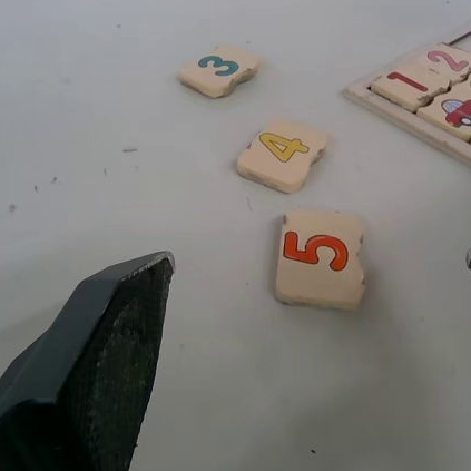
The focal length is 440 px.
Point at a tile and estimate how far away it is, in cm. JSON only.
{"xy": [320, 272], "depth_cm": 13.7}
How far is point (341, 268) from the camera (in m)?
0.14
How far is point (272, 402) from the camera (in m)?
0.11
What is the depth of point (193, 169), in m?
0.17
